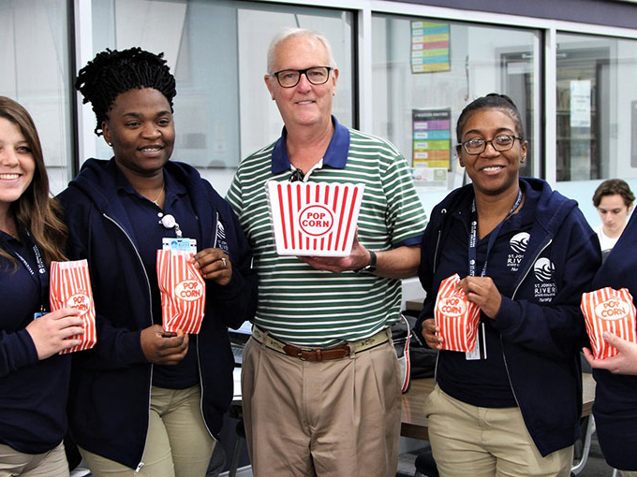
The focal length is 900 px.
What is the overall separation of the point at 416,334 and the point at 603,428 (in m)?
0.62

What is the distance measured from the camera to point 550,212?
232cm

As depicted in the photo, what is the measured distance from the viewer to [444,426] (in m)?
2.42

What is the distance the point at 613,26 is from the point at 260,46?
3.26 m

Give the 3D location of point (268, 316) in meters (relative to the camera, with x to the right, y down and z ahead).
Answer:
(-0.15, 0.23, 2.64)

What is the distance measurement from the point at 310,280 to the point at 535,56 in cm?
412

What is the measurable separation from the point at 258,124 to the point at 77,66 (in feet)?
3.51

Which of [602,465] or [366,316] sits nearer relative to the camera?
[366,316]

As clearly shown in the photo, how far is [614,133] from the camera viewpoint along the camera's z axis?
7.05 m

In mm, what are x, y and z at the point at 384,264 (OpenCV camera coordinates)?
(185, 72, 2510)

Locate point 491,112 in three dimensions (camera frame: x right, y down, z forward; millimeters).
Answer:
(456, -332, 2360)

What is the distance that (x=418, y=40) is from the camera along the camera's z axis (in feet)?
17.7

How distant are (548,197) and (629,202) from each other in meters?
3.22

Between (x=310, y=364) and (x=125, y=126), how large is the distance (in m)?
0.84

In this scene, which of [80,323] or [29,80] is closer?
[80,323]

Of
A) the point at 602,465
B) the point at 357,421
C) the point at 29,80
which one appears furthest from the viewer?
the point at 602,465

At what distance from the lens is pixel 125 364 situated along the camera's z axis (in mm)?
2331

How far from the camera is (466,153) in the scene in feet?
7.81

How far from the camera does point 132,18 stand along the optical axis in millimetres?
4034

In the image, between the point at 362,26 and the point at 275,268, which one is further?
the point at 362,26

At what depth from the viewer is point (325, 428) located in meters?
2.60

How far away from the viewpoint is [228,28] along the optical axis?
440 cm

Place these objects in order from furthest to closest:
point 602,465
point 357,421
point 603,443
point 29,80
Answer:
point 602,465 > point 29,80 > point 357,421 > point 603,443
